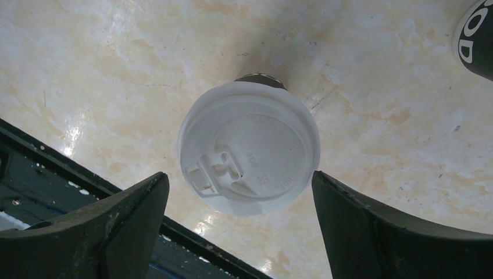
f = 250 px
The fingertips would come level with the lid at (249, 139) after a forward move of one centimetre.
